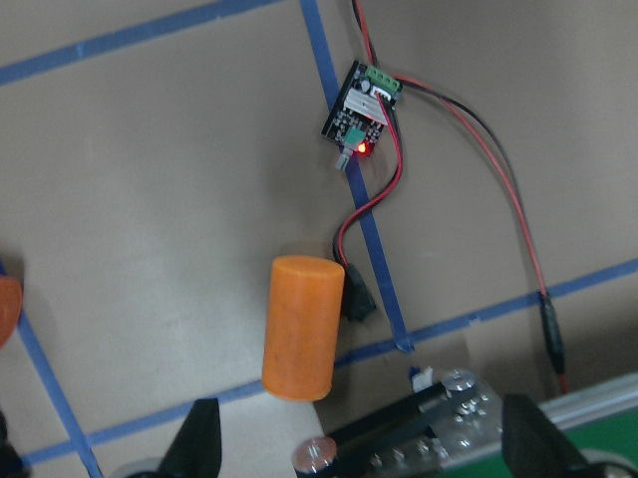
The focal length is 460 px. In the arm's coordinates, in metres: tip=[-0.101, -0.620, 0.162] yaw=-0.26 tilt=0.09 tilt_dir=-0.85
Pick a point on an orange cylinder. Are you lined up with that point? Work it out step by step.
Orange cylinder: pixel (306, 284)
Where the gripper would land: (328, 303)
Offset right in the picture: about -0.013 m
Offset up in the picture: about 0.013 m
Picture right, in the arm's axes = (cos(yaw), sin(yaw)) = (cos(-0.26), sin(-0.26)) = (0.966, -0.257)
Picture up, in the arm's axes = (-sin(yaw), cos(yaw)) = (0.257, 0.966)
Move = offset right * picture right + offset up * picture up = -0.013 * (0.966, -0.257) + 0.013 * (0.257, 0.966) = (-0.009, 0.016) m
New position = tip + move = (-0.101, -0.620) + (-0.009, 0.016) = (-0.110, -0.604) m
Length of the move = sqrt((-0.009)^2 + 0.016^2) = 0.018 m
Lined up (within 0.02 m)? 0.018 < 0.02, so yes
